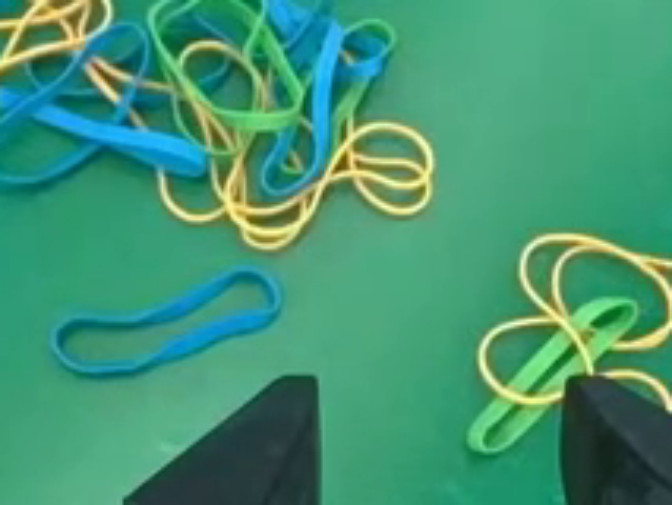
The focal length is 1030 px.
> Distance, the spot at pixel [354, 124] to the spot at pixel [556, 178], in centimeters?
8.0 cm
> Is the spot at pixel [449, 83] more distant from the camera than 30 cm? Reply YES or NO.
YES
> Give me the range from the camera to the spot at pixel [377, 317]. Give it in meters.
0.361 m
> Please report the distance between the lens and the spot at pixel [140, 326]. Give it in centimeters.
34.9 cm
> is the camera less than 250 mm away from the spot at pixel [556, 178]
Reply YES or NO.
NO
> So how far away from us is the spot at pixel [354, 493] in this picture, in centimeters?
33.6 cm
